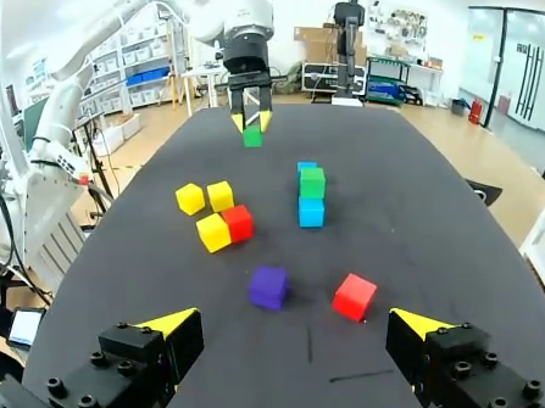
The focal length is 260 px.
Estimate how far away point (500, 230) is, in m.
0.33
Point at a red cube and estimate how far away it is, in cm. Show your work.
Location: (354, 297)
Endpoints: (336, 289), (370, 304)
Apparent size = √((370 - 336)² + (304 - 289)²) = 37 px
Physical size ≈ 3.3 cm
Distance from the camera = focal length × physical size / apparent size = 260 × 3.3 / 37 = 23.2 cm
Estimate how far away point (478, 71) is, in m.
3.17
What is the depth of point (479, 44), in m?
2.87
